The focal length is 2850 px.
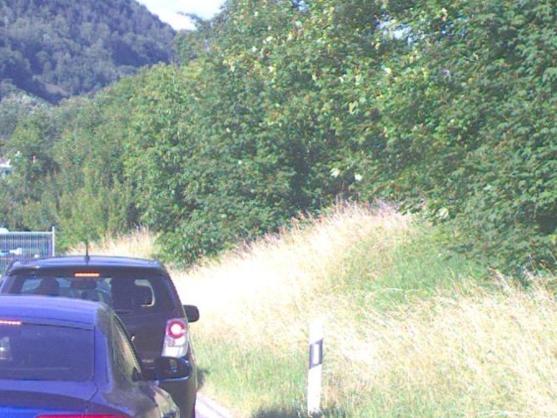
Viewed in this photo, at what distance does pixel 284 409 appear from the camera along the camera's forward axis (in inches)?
1106

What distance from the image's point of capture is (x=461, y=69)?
37.8 metres

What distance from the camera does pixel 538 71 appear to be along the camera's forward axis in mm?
36737

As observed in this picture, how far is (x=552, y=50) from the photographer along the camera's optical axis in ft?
114

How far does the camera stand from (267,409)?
2906 cm

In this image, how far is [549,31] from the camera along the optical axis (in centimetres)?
3487

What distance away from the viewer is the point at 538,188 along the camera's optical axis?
1396 inches

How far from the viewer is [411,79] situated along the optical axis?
41.4 metres

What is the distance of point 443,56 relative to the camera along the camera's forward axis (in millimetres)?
44912

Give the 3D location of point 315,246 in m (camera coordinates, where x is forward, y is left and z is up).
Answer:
(68.81, -0.89, -0.89)
